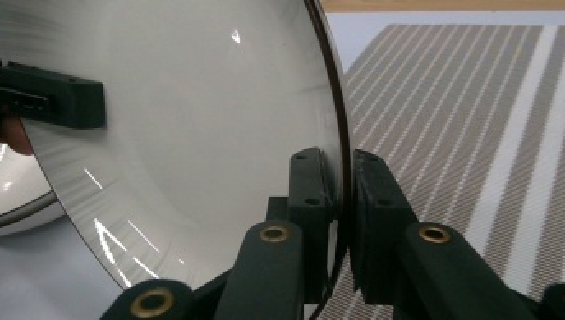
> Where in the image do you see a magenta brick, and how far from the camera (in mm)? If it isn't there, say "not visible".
not visible
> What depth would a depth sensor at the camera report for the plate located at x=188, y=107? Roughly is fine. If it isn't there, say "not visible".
158mm.
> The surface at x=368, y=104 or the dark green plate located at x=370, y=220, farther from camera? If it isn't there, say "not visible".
not visible
